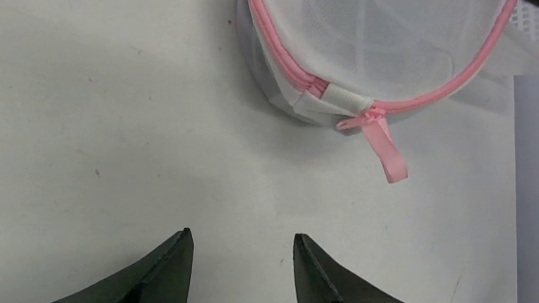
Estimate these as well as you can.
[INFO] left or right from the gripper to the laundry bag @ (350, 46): right
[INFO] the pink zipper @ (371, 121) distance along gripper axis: 7.6 cm
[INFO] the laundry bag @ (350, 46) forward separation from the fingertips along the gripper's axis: 11.5 cm
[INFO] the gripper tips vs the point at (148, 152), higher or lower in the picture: lower
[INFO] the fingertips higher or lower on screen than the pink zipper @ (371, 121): lower
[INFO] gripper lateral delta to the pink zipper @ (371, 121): right by 6.6 cm
